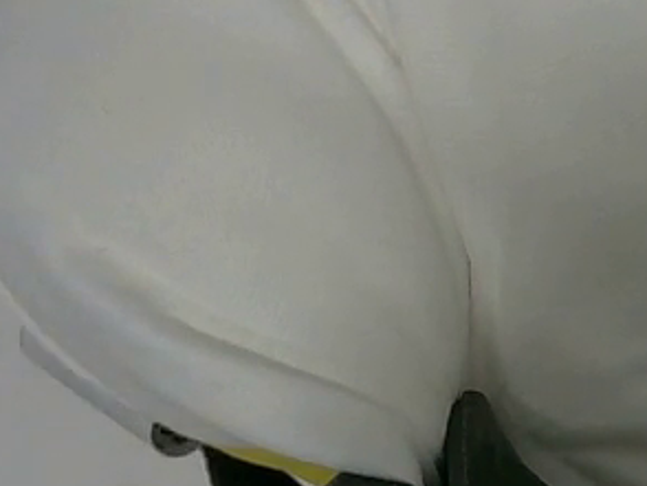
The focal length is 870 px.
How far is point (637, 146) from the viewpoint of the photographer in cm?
17.0

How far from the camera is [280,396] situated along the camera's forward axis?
123 mm

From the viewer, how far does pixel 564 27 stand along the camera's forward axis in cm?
17.3

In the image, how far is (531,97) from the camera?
175 millimetres

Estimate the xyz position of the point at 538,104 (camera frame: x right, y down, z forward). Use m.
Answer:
(0.044, -0.029, 0.175)

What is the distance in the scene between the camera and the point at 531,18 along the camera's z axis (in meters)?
0.175

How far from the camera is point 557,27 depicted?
17.3 cm

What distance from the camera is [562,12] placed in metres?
0.173

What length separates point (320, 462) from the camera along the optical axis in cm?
12.0

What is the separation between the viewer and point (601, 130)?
17.2cm

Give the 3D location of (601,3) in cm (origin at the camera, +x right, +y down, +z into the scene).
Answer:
(5.6, -4.9, 17.0)
